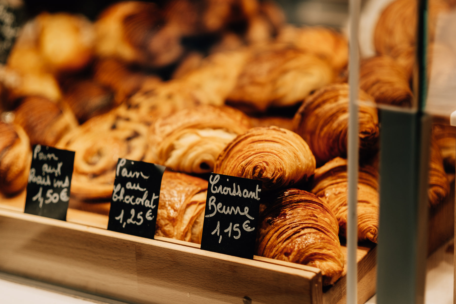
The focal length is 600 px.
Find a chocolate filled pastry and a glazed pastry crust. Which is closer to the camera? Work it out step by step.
Chocolate filled pastry: pixel (279, 78), depth ≈ 69.6 cm
Glazed pastry crust: pixel (267, 158), depth ≈ 54.7 cm
Comparison: 54.7 < 69.6
Closer to the camera: glazed pastry crust
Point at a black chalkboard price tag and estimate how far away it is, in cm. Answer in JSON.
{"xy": [231, 216], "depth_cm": 53.6}
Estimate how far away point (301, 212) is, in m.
0.54
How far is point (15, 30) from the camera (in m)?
0.85
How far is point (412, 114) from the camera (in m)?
0.39
